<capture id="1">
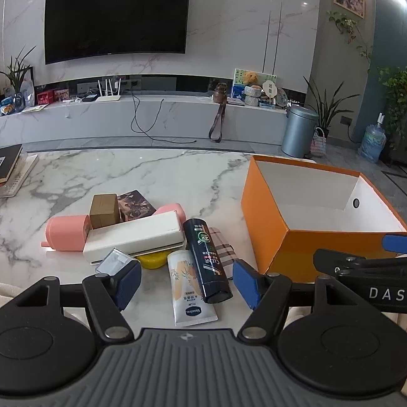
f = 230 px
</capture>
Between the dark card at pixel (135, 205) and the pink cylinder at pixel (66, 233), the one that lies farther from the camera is the dark card.
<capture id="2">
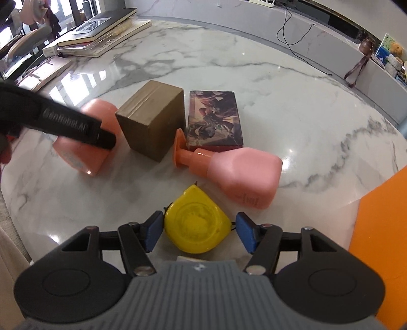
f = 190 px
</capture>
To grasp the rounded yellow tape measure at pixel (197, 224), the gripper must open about 1.7 in.
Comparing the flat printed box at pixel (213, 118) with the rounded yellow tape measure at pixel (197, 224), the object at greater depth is the flat printed box.
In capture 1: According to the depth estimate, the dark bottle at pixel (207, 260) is 12.4 in from the camera.
